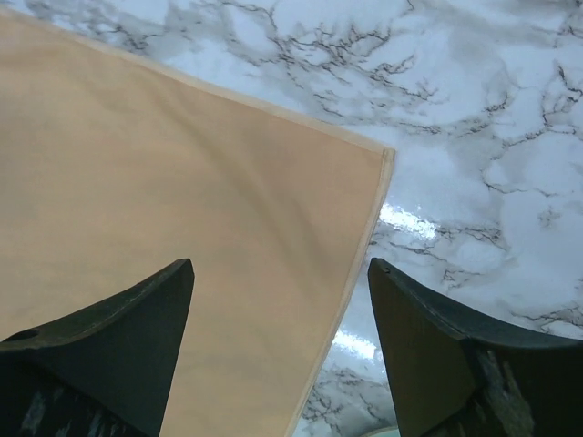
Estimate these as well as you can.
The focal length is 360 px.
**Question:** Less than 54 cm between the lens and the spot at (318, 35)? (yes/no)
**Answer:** yes

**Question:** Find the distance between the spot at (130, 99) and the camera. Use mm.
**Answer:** around 306 mm

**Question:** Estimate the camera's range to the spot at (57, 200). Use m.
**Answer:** around 0.325 m

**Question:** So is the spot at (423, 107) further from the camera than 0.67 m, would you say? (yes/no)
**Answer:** no

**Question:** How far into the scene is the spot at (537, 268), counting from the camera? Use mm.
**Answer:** around 280 mm

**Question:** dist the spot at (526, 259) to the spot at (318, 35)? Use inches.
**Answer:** around 9.5 in

